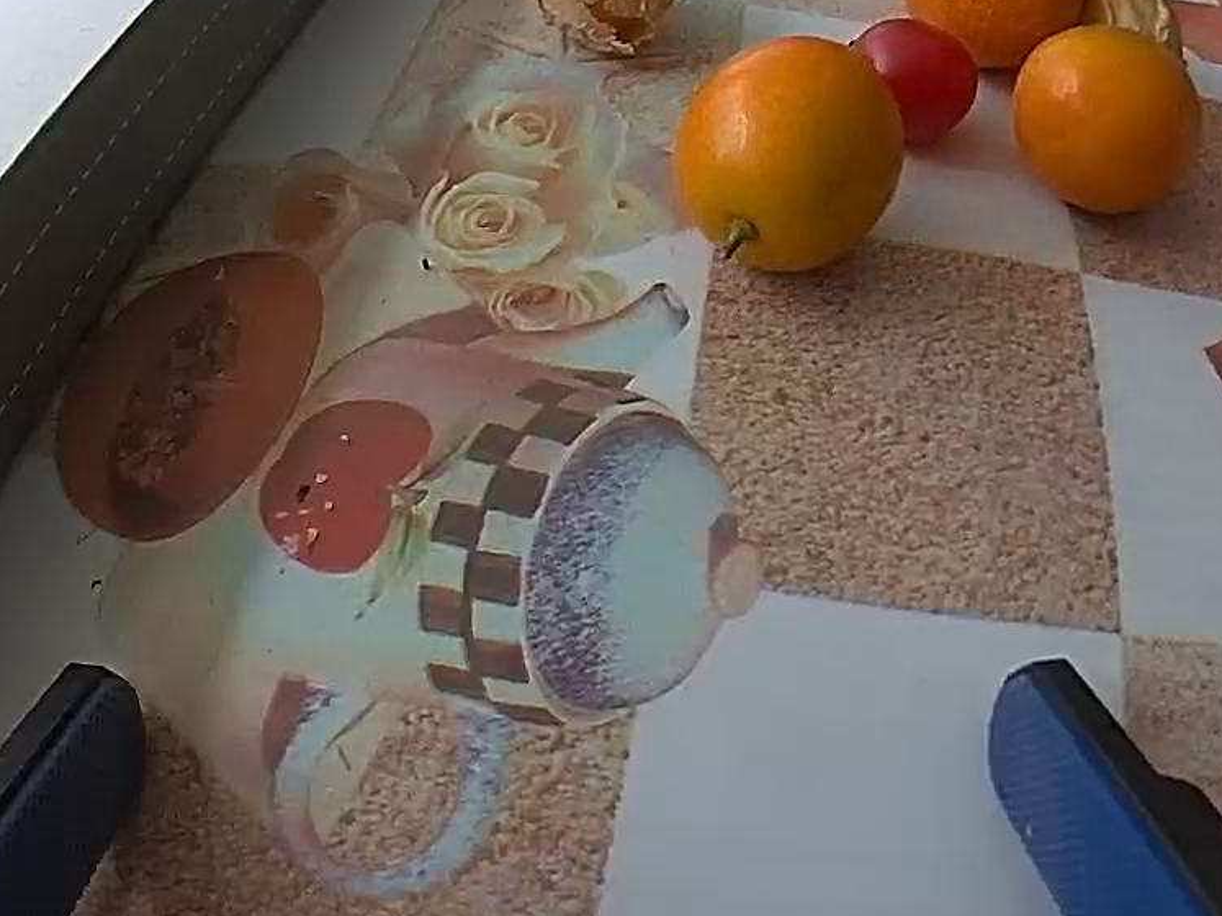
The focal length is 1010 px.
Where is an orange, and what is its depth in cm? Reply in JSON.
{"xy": [792, 148], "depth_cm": 13.2}
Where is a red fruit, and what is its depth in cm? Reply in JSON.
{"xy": [918, 59], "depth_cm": 15.8}
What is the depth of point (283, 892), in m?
0.099
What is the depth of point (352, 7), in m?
0.201
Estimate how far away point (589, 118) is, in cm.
17.5
